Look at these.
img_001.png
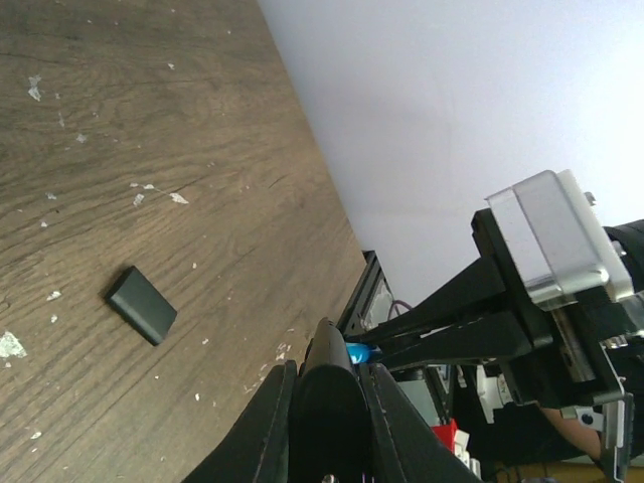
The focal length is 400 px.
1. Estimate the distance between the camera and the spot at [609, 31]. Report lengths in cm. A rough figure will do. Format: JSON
{"value_cm": 61}
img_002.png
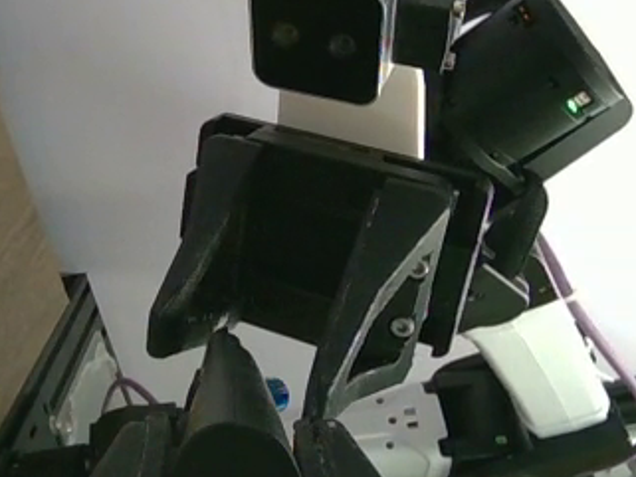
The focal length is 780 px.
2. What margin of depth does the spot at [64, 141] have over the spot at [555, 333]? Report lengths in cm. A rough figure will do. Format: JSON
{"value_cm": 34}
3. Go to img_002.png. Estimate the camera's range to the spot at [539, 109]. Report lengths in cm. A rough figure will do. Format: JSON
{"value_cm": 30}
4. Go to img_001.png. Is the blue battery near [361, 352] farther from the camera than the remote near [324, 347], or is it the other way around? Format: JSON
{"value": "blue battery"}
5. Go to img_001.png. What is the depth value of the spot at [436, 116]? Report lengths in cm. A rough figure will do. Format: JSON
{"value_cm": 74}
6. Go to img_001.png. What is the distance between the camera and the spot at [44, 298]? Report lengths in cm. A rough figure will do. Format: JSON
{"value_cm": 27}
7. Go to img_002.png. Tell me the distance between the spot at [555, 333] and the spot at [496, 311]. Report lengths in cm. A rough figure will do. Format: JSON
{"value_cm": 10}
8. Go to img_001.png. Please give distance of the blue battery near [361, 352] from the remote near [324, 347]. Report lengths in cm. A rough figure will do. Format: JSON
{"value_cm": 11}
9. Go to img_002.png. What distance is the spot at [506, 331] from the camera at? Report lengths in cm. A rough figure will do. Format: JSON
{"value_cm": 46}
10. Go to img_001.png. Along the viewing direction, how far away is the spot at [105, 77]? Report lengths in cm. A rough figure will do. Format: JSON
{"value_cm": 37}
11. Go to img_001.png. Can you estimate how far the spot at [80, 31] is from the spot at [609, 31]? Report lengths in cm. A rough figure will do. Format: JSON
{"value_cm": 73}
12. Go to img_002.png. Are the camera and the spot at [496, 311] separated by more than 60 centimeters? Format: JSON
{"value": false}
